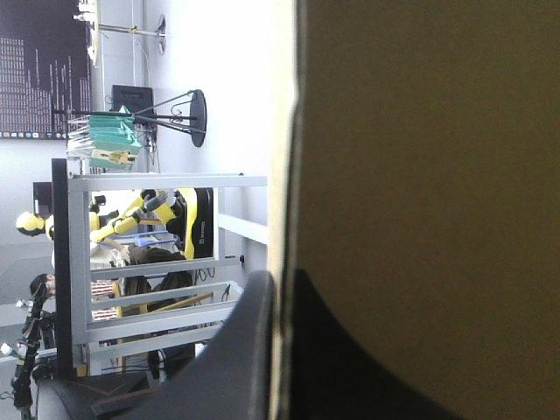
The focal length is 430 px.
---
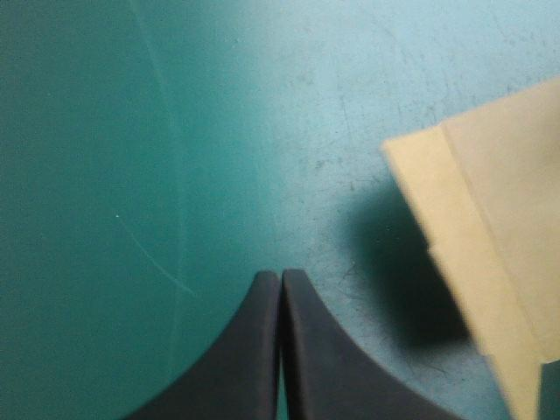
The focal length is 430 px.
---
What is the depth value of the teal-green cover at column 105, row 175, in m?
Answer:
0.34
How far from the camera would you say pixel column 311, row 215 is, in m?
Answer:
0.33
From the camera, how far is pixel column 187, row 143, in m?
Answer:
0.35
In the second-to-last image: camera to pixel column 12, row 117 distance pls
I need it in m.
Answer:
4.64
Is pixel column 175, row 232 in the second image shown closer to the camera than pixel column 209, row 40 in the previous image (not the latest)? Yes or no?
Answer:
yes
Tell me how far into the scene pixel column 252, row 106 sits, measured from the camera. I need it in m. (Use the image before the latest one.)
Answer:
2.59
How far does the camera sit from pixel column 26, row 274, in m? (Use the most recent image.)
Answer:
0.32
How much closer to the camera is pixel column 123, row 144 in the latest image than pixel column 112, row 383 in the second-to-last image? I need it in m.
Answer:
1.24
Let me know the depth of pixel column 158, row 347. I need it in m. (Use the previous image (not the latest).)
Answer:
1.93
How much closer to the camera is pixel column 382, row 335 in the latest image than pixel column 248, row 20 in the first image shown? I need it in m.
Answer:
2.28
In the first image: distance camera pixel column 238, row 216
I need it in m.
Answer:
2.69
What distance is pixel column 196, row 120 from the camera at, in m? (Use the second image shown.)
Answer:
0.35
